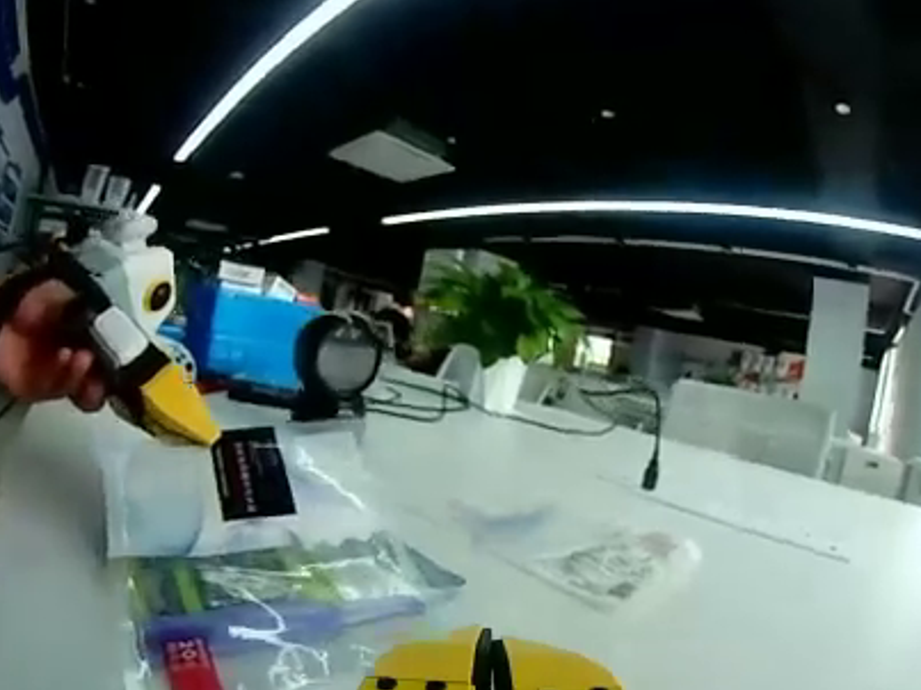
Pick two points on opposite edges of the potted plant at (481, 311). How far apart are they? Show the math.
True span ~ 26.8 cm
Edge pixels: (440, 273), (533, 360)
Span in pixels = sqrt((533 - 440)**2 + (360 - 273)**2) = 127 px
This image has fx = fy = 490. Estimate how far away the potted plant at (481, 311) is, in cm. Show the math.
Distance from the camera = focal length * true span / span in pixels = 490 * 26.8 / 127 = 103.4 cm
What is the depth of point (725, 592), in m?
0.28
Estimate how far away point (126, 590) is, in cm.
14.3
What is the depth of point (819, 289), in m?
4.43
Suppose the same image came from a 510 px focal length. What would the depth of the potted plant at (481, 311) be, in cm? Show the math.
Distance from the camera = focal length * true span / span in pixels = 510 * 26.8 / 127 = 107.6 cm
